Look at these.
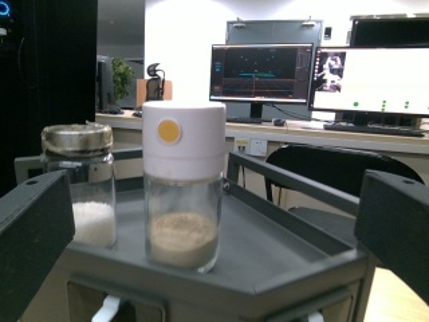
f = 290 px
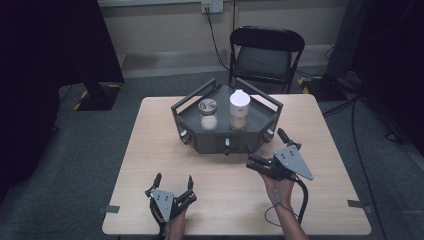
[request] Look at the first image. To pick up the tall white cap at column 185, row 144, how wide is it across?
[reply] Probably around 5.8 cm.
